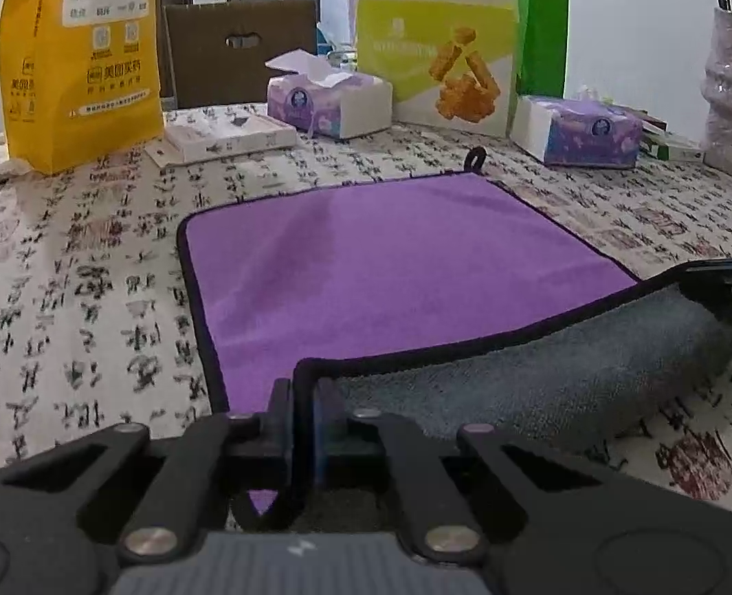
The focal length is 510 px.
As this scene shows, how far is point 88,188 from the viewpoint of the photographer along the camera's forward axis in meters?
0.433

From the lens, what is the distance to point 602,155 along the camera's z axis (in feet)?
1.756

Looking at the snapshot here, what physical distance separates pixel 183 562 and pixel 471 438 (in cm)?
5.5

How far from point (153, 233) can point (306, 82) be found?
306mm

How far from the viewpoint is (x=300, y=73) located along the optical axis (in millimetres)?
568

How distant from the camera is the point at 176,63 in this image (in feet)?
3.720

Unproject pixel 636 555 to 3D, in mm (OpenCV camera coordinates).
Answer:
(36, 34, 55)

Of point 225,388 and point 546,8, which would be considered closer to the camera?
point 225,388

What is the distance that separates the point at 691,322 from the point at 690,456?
0.072 metres

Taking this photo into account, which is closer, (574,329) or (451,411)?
(451,411)

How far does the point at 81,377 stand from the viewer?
0.732ft

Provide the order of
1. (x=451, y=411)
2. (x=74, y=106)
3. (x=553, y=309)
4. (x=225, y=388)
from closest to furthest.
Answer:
1. (x=451, y=411)
2. (x=225, y=388)
3. (x=553, y=309)
4. (x=74, y=106)

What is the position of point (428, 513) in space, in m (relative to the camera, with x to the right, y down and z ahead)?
(0.009, 0.030, 0.067)

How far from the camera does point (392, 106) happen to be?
2.036ft

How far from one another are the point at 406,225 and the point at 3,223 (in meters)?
0.343

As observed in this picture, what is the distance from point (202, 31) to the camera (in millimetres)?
1122

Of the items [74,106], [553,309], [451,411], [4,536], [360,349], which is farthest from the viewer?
[74,106]

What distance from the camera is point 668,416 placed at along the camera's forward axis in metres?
0.222

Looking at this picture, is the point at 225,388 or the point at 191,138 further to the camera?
the point at 191,138

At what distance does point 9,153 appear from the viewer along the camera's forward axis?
48.4 cm

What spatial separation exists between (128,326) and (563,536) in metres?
0.257

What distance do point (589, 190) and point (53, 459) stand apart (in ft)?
1.697

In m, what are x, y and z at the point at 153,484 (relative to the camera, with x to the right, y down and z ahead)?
(-0.031, 0.029, 0.070)
